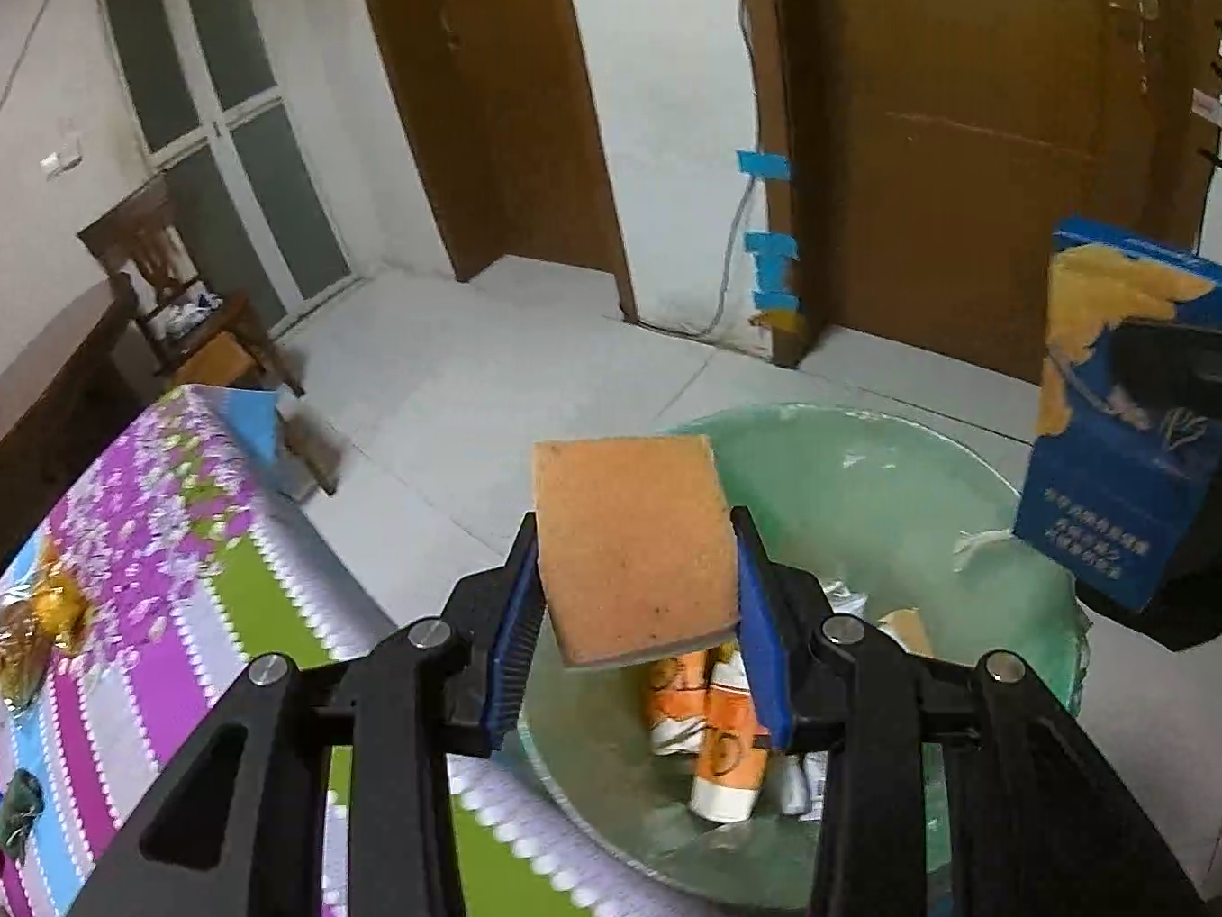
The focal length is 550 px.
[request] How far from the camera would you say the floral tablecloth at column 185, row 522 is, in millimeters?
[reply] 286mm
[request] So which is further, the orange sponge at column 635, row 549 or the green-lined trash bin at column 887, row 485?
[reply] The green-lined trash bin
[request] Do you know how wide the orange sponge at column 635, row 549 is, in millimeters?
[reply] 38mm
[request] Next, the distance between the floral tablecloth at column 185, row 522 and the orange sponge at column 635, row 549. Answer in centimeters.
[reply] 37.5cm
